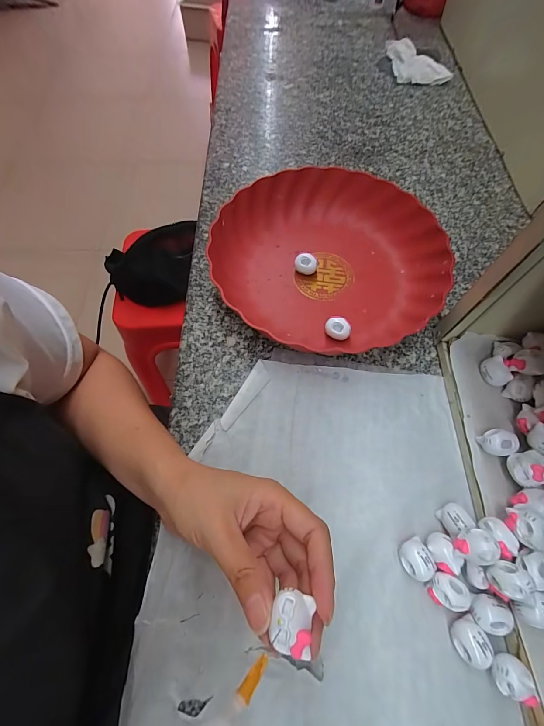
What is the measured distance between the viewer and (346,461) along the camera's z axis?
0.876ft

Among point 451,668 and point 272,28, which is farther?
point 272,28

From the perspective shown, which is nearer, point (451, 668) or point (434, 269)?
point (451, 668)

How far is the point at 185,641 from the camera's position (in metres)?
0.217

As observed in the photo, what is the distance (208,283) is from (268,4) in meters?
0.822

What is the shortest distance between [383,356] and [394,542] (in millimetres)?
165

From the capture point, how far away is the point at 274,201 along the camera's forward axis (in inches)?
15.08

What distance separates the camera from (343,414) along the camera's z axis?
0.945 ft

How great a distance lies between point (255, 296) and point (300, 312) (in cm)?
5.3

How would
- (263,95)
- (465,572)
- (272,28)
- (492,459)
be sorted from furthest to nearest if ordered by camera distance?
(272,28), (263,95), (492,459), (465,572)

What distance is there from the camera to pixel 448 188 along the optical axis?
1.434 ft

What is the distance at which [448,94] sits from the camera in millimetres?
545

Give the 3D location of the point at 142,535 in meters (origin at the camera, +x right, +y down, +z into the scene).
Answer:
(-0.136, 0.182, 0.329)

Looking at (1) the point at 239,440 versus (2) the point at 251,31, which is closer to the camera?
(1) the point at 239,440

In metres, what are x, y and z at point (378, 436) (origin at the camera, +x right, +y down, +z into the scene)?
(0.095, 0.066, 0.281)

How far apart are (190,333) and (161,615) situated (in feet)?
0.772

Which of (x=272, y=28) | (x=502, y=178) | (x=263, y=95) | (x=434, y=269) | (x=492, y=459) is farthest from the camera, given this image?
(x=272, y=28)

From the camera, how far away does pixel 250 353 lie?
12.50 inches

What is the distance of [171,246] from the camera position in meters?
0.612

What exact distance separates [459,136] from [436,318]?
0.366 m

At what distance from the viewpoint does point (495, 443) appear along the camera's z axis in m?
0.246

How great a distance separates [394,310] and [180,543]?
0.978 ft

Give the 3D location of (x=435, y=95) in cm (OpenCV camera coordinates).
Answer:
(28.6, -46.5, 54.5)
